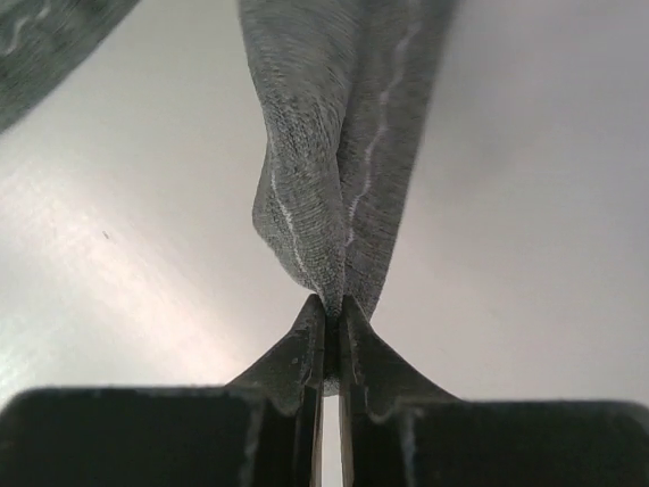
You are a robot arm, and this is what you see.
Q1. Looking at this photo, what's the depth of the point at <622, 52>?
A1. 190 mm

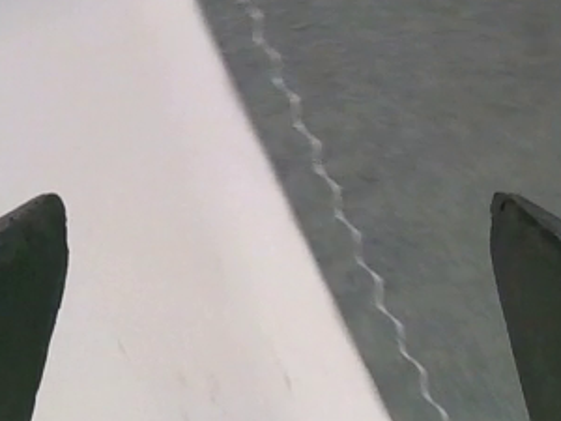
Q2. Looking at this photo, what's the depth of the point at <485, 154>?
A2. 342 mm

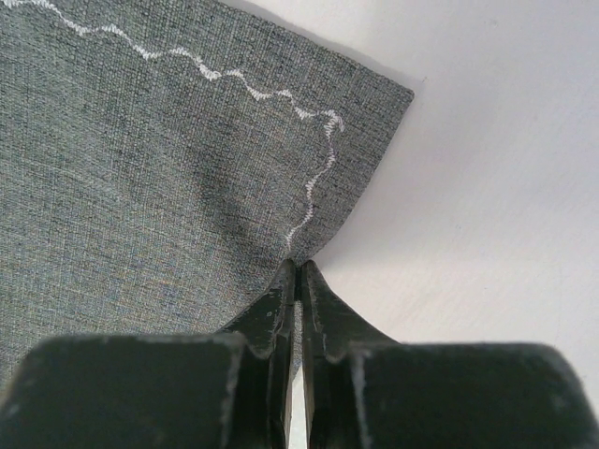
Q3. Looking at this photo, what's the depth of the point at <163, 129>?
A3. 127 mm

